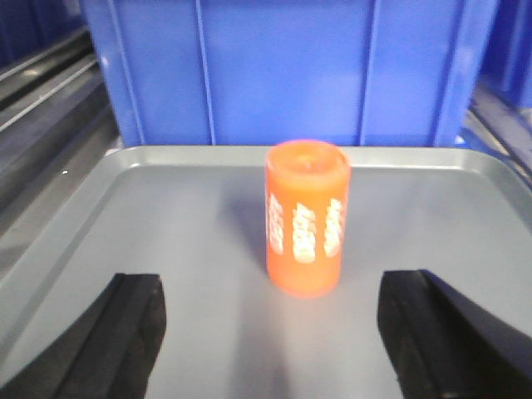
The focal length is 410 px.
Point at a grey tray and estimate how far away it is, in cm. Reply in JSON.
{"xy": [176, 212], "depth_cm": 32.7}
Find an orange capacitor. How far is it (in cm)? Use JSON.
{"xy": [307, 170], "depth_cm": 21.4}
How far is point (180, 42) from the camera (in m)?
0.34
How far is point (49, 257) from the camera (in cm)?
27.4
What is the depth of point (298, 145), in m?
0.23
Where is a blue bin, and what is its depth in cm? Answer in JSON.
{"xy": [350, 72], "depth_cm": 35.2}
